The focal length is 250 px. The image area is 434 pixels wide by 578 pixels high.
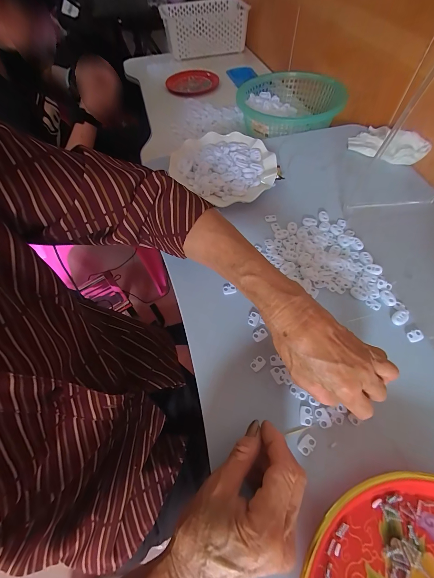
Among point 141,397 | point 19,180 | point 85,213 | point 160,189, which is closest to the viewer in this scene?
point 19,180

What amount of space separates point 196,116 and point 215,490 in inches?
32.05

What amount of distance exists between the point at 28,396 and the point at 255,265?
241mm

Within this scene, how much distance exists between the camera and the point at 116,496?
31.5cm

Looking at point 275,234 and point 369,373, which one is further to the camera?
point 275,234

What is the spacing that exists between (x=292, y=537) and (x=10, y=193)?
33.3cm

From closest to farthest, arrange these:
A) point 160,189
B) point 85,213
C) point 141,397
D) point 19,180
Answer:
1. point 19,180
2. point 85,213
3. point 160,189
4. point 141,397

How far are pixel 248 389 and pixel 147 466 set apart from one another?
0.20m

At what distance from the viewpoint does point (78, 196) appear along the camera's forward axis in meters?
0.23

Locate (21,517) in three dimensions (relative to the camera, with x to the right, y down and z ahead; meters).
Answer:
(-0.191, 0.223, 0.246)

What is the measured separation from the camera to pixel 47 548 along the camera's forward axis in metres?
0.29

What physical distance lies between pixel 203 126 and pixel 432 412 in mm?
750

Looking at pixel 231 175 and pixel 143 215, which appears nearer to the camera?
pixel 143 215

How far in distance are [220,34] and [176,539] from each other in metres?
1.34

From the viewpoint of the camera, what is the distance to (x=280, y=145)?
50.6 cm

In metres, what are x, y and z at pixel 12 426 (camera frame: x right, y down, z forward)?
(-0.175, 0.118, 0.216)

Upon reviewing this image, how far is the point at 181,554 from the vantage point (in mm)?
177

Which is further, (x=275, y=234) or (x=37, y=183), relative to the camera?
(x=275, y=234)

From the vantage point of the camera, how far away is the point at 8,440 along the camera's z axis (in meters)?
0.21

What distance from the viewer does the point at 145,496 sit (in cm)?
33.4

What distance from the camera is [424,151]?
0.43 metres

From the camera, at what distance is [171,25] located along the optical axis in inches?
36.98

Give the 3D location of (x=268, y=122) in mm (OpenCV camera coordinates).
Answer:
(111, -355, 539)
